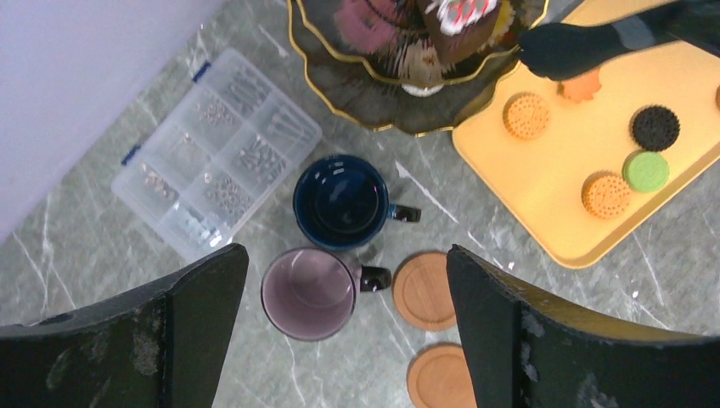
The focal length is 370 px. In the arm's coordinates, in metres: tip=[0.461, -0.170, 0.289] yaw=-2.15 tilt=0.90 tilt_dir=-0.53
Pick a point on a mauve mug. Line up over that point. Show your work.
Mauve mug: at (316, 280)
Going straight down, the gripper lands at: (366, 225)
Gap right in the image ≈ -0.057 m
Gap up in the image ≈ -0.065 m
Image right, in the arm's axes = (cos(yaw), sin(yaw)) = (cos(-2.15), sin(-2.15)) = (-0.547, -0.837)
Image up, in the arm's axes = (-sin(yaw), cos(yaw)) = (0.837, -0.547)
Move = gap right × image right + gap up × image up = -0.057 × (-0.547, -0.837) + (-0.065) × (0.837, -0.547) = (-0.023, 0.083) m
Goal = tip + move = (0.461, -0.170) + (-0.023, 0.083) = (0.438, -0.087) m
Length of the move = √((-0.023)² + 0.083²) = 0.086 m
Lined up already (within 0.02 m)? 0.086 ≥ 0.02, so no
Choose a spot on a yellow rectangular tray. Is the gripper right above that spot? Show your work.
Yellow rectangular tray: at (536, 172)
Going straight down, the gripper lands at: (366, 225)
Gap right in the image ≈ 0.188 m
Gap up in the image ≈ 0.061 m
Image right, in the arm's axes = (cos(yaw), sin(yaw)) = (cos(-2.15), sin(-2.15)) = (-0.547, -0.837)
Image up, in the arm's axes = (-sin(yaw), cos(yaw)) = (0.837, -0.547)
Move = gap right × image right + gap up × image up = 0.188 × (-0.547, -0.837) + 0.061 × (0.837, -0.547) = (-0.052, -0.191) m
Goal = tip + move = (0.461, -0.170) + (-0.052, -0.191) = (0.409, -0.361) m
Length of the move = √((-0.052)² + (-0.191)²) = 0.198 m
Lined up (within 0.02 m)? 0.198 ≥ 0.02, so no
